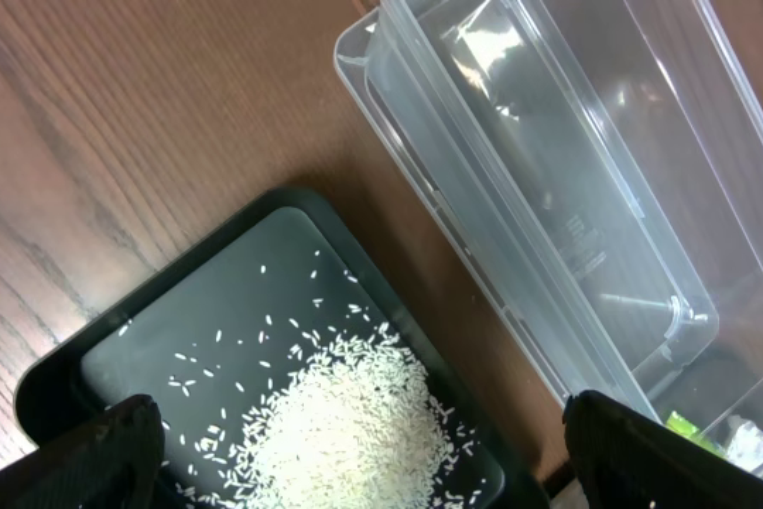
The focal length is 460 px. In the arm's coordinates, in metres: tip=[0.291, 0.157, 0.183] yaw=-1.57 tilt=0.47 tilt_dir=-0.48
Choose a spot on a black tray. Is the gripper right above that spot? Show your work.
Black tray: pixel (287, 233)
Where the gripper would land: (287, 299)
Gap right in the image: about -0.001 m
Gap up in the image: about 0.039 m
Image right, in the arm's axes = (cos(yaw), sin(yaw)) = (cos(-1.57), sin(-1.57)) = (0.001, -1.000)
Image up, in the arm's axes = (-sin(yaw), cos(yaw)) = (1.000, 0.001)
Move = gap right * image right + gap up * image up = -0.001 * (0.001, -1.000) + 0.039 * (1.000, 0.001) = (0.039, 0.001) m
New position = tip + move = (0.291, 0.157) + (0.039, 0.001) = (0.330, 0.158) m
Distance to move = sqrt(0.039^2 + 0.001^2) = 0.039 m
Lined up (within 0.02 m)? 0.039 >= 0.02, so no
